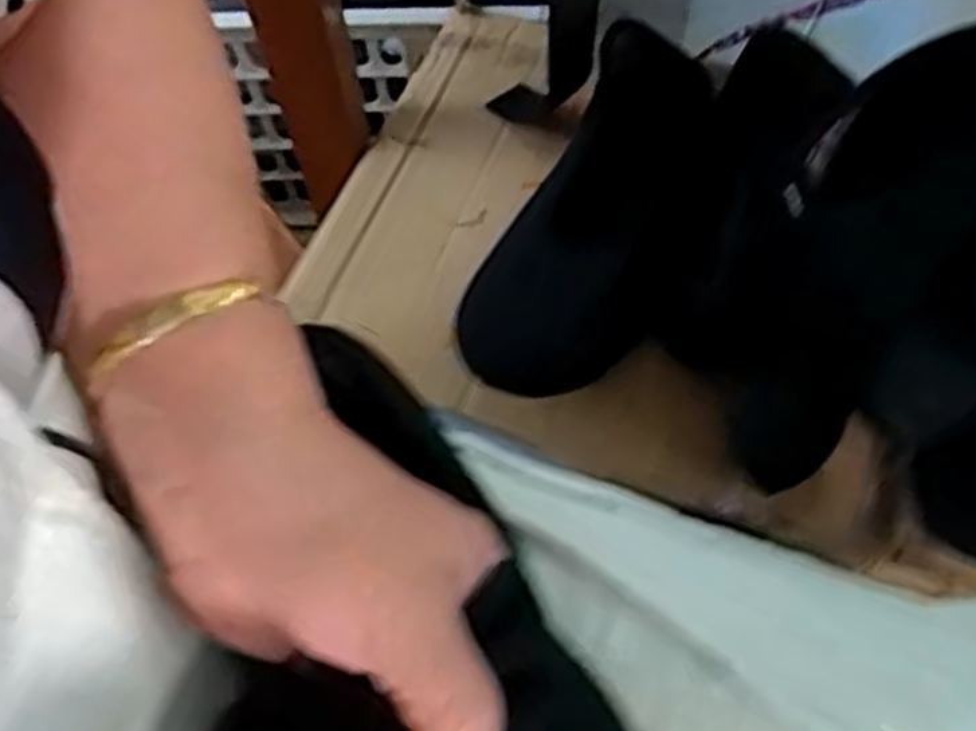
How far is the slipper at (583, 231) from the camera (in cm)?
58.3
